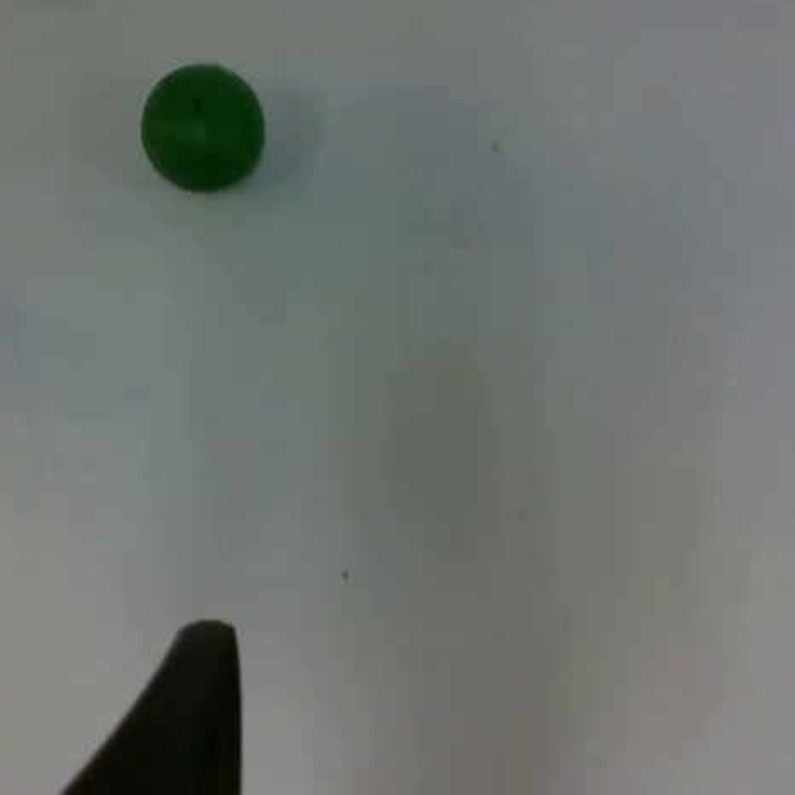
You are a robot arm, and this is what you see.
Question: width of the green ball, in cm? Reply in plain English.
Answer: 4.2 centimeters

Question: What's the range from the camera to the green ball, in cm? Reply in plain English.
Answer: The green ball sits about 35.6 centimeters away.

